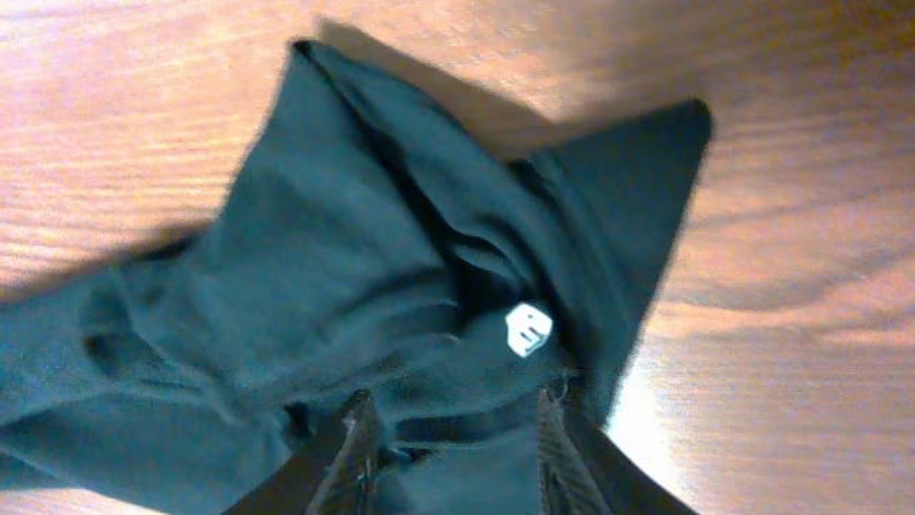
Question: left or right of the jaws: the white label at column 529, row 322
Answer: right

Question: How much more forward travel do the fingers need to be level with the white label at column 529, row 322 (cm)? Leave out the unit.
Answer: 9.2

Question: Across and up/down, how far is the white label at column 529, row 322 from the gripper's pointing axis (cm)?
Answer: right: 3.1 and down: 3.4

